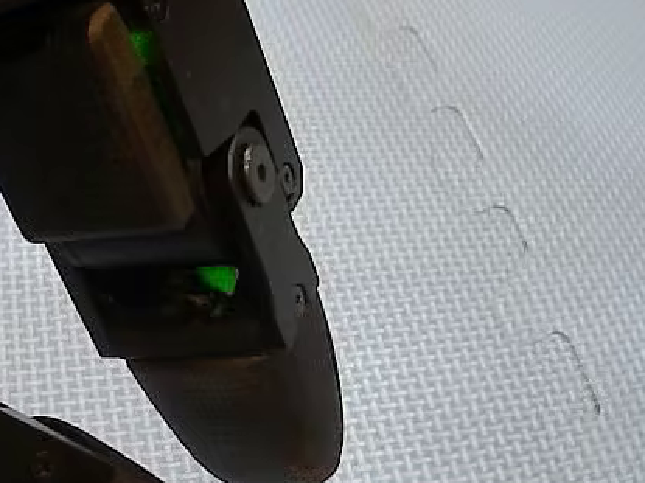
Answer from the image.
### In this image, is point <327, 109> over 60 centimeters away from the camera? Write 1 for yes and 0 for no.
0

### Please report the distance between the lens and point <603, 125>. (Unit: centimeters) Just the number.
40.7

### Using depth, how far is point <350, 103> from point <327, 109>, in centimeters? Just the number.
1.0

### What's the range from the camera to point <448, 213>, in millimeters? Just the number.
352

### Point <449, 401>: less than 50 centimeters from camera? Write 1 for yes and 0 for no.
1

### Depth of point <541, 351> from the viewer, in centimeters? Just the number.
31.2

